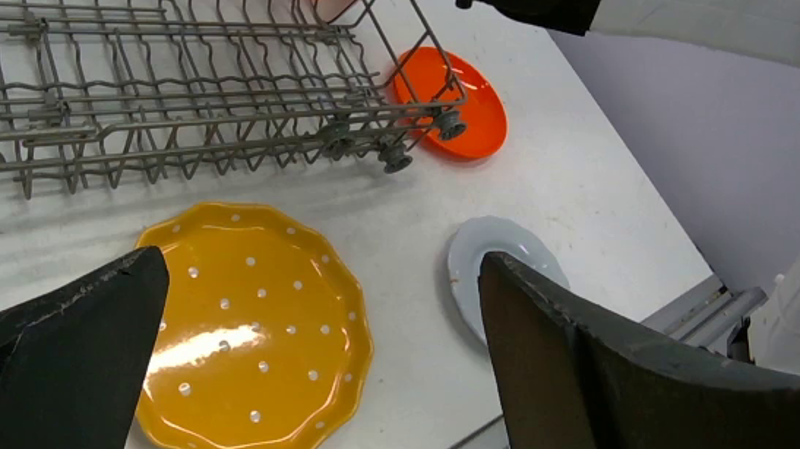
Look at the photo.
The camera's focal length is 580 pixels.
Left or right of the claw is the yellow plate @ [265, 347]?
Left

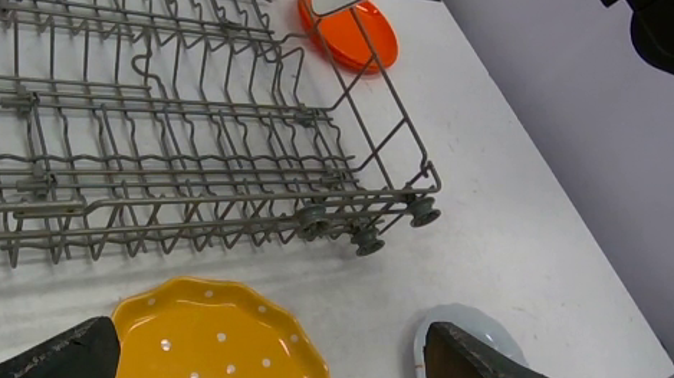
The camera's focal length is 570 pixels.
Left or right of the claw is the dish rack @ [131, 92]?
Left

